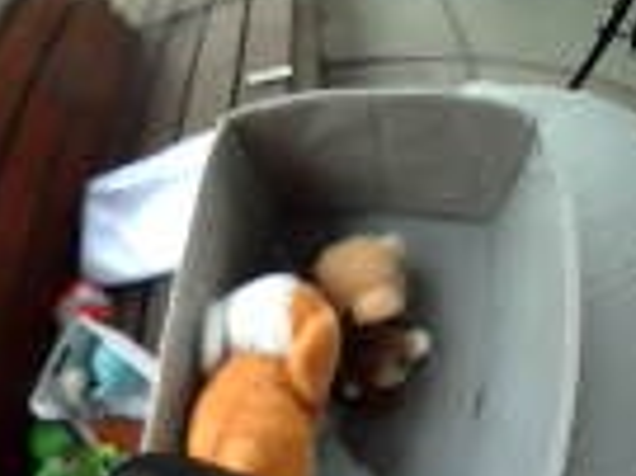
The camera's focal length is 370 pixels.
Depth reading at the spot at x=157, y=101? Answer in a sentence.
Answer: From the lens, the spot at x=157, y=101 is about 1.063 m away.
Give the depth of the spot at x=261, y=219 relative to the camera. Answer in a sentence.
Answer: The spot at x=261, y=219 is at a depth of 0.376 m.
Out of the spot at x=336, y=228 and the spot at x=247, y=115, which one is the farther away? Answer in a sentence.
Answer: Between the spot at x=247, y=115 and the spot at x=336, y=228, the one that lies farther from the camera is the spot at x=336, y=228.
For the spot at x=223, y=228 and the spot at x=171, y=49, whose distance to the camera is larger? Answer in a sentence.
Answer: Of the spot at x=223, y=228 and the spot at x=171, y=49, the more remote from the camera is the spot at x=171, y=49.
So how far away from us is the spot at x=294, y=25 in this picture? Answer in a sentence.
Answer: The estimated depth of the spot at x=294, y=25 from the camera is 1.162 m.
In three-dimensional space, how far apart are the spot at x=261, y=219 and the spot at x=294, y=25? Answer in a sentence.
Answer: The real-world distance between the spot at x=261, y=219 and the spot at x=294, y=25 is approximately 1.027 m.
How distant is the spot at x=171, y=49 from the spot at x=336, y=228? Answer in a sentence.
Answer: The vector from the spot at x=336, y=228 to the spot at x=171, y=49 has a length of 1.119 m.
